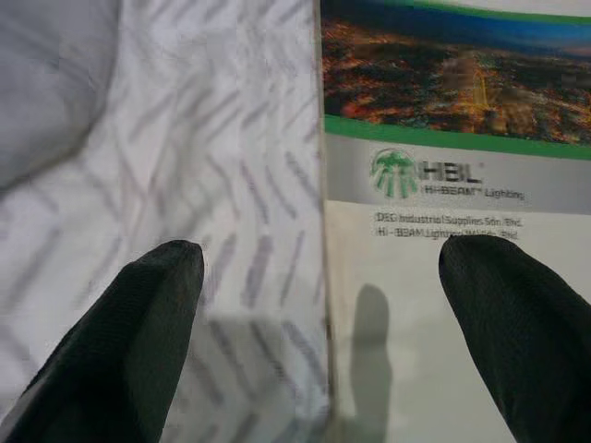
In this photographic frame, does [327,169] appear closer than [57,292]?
No

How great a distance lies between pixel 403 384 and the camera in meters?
0.160

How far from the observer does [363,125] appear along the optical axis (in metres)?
0.180

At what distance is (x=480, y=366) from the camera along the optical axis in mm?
84

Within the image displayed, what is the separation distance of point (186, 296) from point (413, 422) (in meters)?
0.123

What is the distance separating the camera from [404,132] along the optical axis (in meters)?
0.185

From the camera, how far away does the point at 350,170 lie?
174mm

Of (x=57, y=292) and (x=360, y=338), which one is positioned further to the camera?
(x=360, y=338)

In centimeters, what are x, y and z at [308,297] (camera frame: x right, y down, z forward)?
(0.4, 3.2, 15.8)

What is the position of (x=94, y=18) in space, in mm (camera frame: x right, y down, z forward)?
(-88, -88, 158)

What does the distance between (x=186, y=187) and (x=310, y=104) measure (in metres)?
0.071

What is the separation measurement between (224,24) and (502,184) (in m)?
0.163

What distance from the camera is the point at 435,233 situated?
178 mm

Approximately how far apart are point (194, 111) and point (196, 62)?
1.00 inches

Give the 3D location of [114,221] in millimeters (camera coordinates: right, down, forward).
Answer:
(-72, 0, 144)

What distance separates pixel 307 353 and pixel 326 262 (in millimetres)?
39

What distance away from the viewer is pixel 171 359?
0.078 m

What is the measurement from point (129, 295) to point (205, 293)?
0.264ft

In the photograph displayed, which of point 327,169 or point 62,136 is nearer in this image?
point 62,136

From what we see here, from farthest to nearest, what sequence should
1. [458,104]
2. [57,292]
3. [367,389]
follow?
[458,104] > [367,389] > [57,292]

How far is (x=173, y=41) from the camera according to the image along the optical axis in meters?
0.170

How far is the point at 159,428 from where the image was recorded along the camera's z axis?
0.241 ft

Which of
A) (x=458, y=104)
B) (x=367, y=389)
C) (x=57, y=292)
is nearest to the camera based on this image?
(x=57, y=292)
